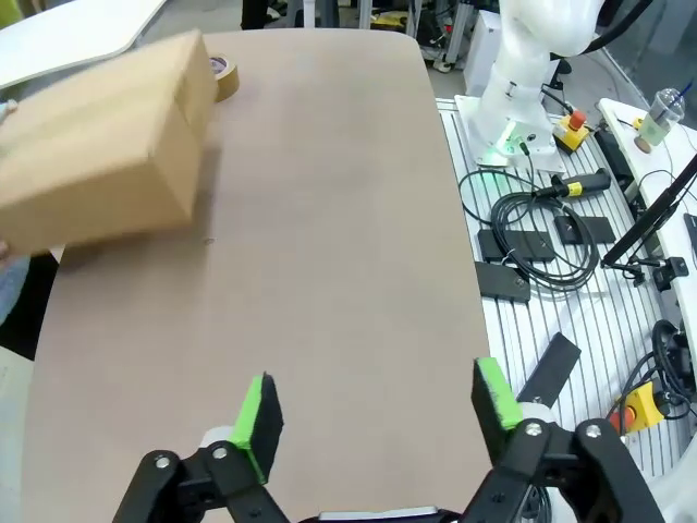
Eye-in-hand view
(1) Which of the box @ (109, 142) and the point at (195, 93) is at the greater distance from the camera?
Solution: The point at (195, 93).
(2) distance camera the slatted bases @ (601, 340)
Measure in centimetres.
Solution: Around 62.2 centimetres.
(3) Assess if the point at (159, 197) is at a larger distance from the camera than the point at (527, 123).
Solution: No.
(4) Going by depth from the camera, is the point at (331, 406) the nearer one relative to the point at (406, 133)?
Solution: Yes.
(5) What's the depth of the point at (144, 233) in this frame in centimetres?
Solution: Around 50.3 centimetres.
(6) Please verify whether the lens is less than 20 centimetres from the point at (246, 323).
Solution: No.
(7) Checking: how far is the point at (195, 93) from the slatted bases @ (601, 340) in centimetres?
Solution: Around 77.1 centimetres.
